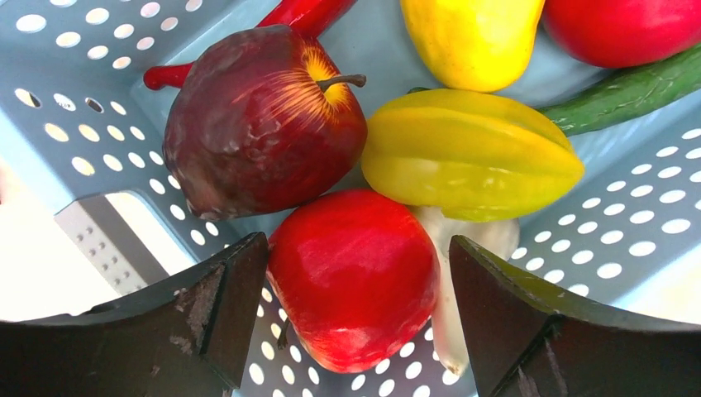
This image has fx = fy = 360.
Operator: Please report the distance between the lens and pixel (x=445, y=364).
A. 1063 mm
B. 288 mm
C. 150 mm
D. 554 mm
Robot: C
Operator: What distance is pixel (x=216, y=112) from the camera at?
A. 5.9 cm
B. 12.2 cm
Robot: B
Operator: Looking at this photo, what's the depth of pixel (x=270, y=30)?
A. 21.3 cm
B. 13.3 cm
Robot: B
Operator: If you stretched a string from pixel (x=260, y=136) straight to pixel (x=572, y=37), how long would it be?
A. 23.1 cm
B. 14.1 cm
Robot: B
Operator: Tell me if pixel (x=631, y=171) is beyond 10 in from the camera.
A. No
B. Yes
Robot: A
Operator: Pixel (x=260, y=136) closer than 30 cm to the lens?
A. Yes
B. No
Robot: A
